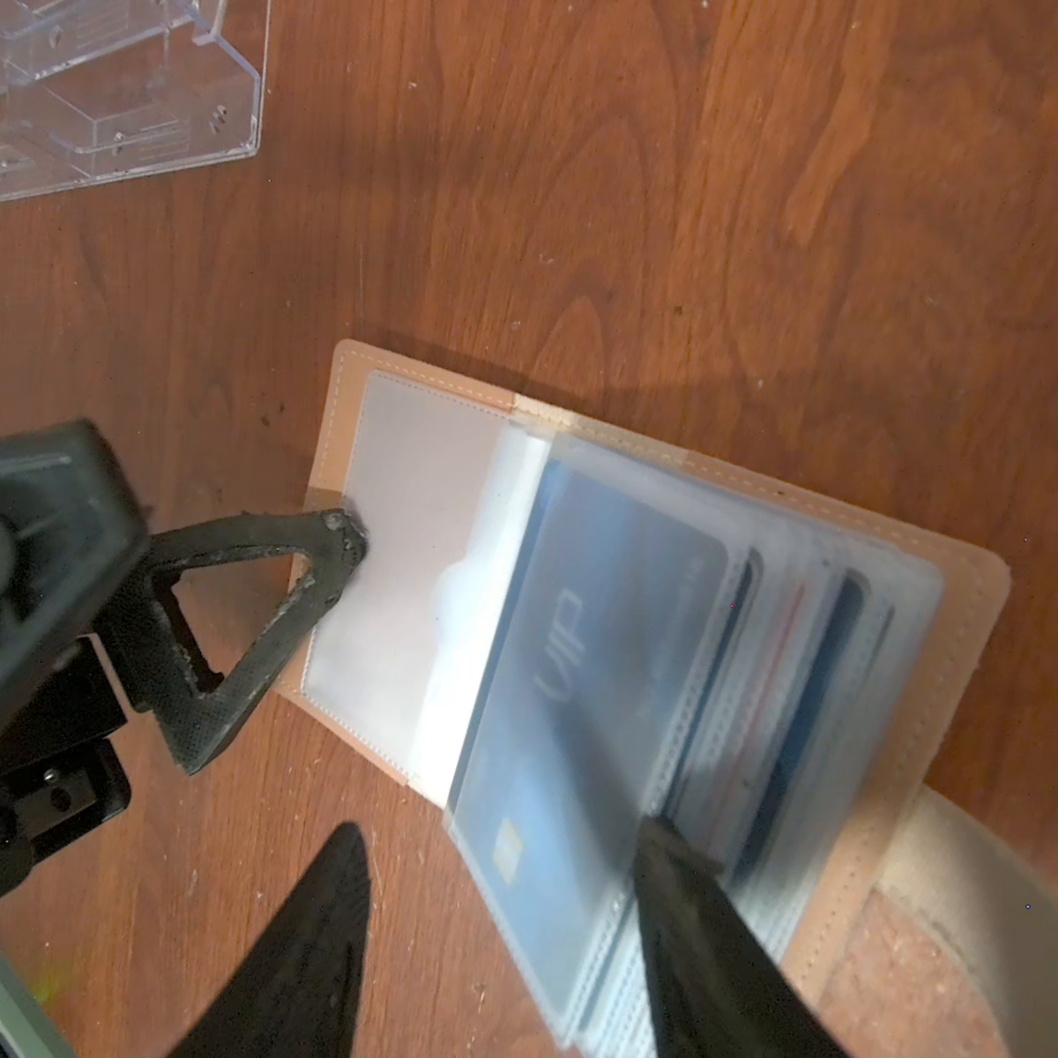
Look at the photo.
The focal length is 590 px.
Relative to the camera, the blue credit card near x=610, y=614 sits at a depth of 0.11 metres.
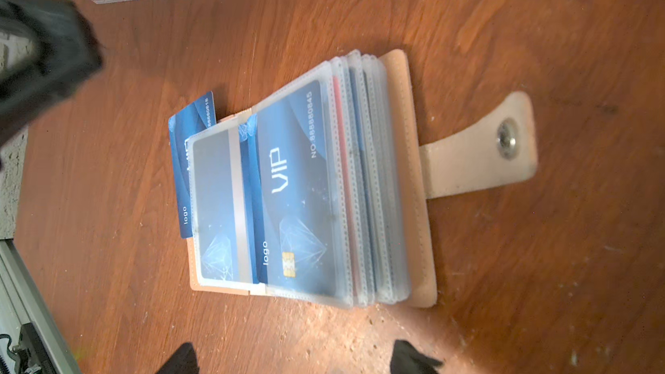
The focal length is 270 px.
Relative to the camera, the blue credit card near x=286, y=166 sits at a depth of 0.12 metres.
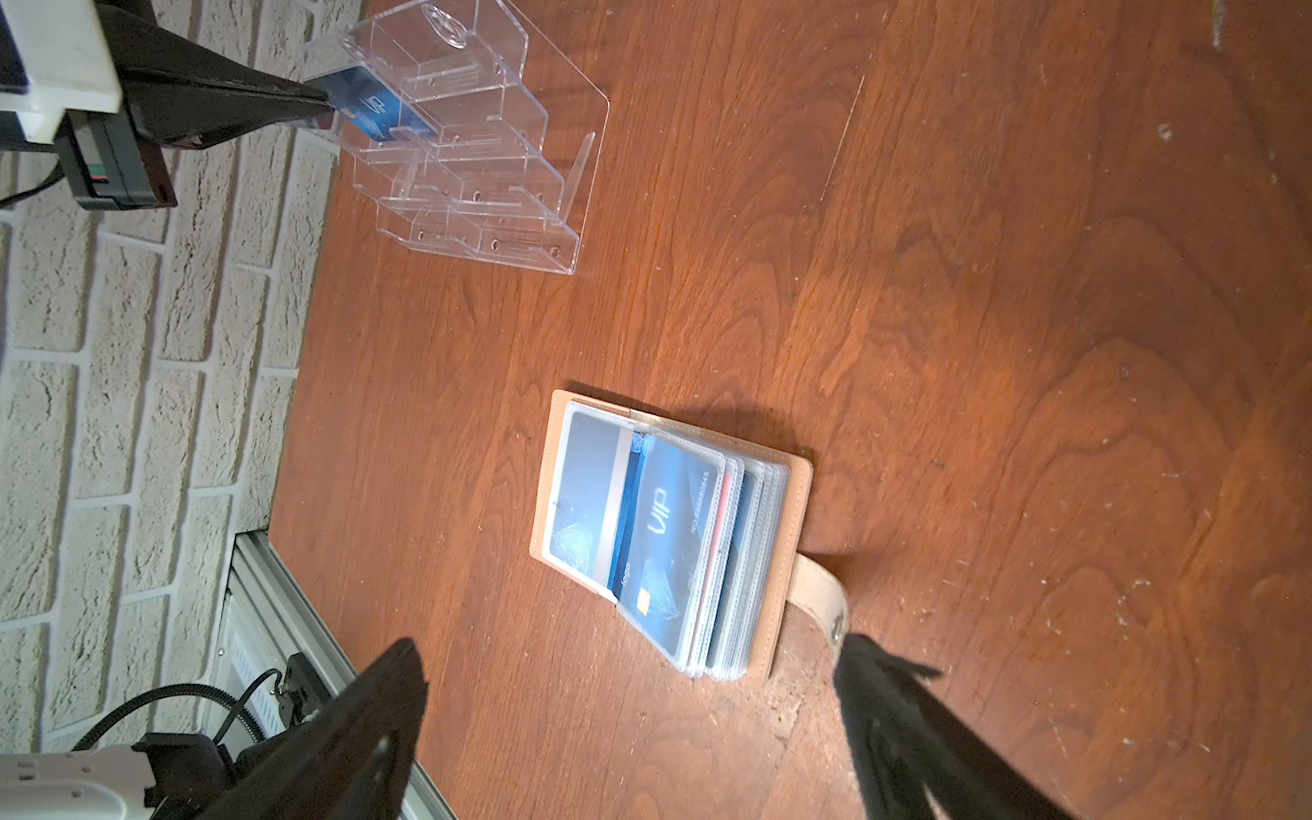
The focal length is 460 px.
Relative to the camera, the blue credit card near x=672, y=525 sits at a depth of 0.22 metres.
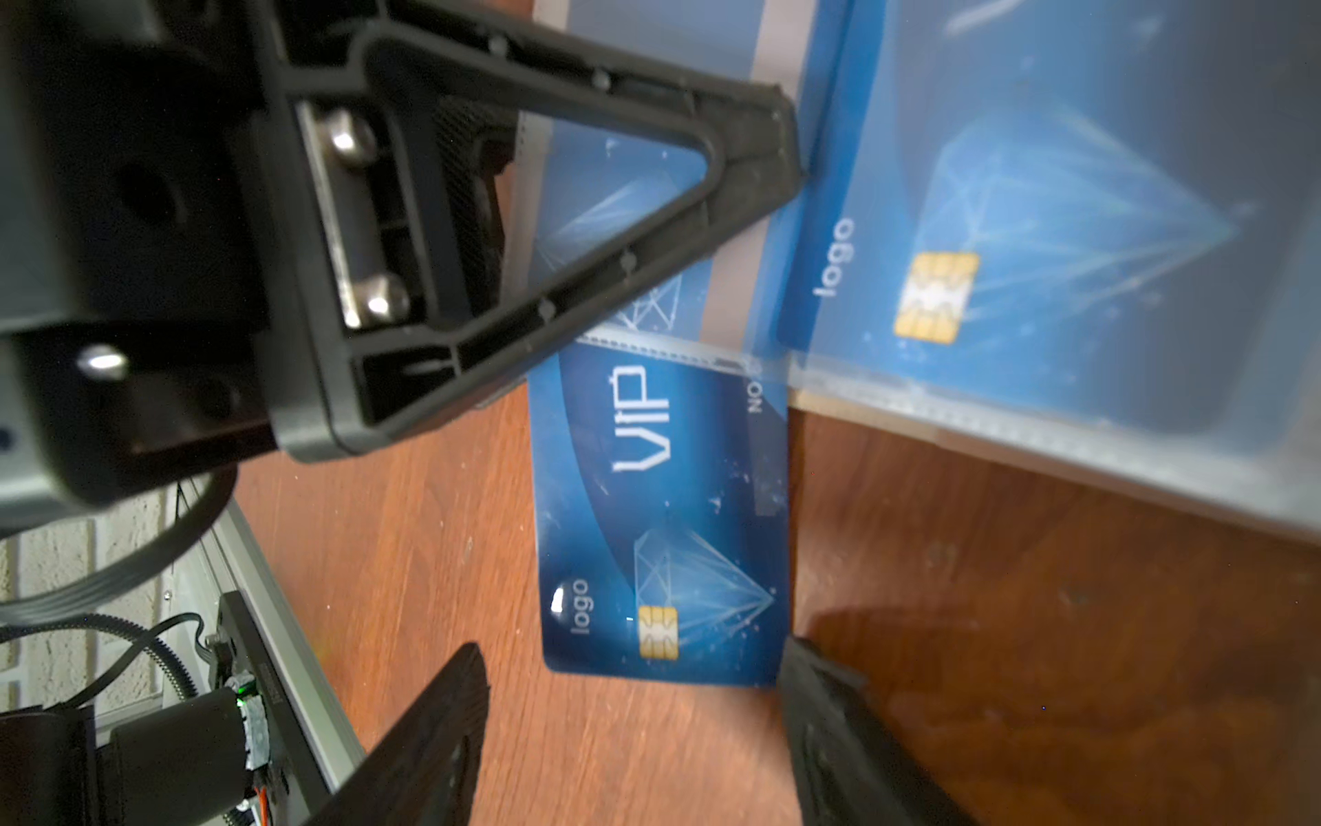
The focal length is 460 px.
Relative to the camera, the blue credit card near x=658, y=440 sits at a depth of 0.10 metres.
